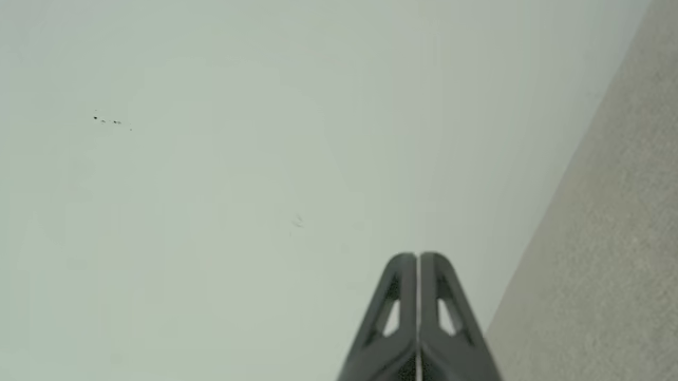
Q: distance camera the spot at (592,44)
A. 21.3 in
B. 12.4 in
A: A.
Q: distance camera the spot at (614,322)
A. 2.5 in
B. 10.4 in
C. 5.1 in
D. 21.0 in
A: B.
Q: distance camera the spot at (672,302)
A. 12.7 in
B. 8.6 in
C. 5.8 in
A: B.
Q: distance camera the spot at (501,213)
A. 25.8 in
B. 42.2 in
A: A.
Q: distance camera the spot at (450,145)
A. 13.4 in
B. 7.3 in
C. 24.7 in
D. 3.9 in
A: C.
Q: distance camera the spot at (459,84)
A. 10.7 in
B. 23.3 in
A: B.
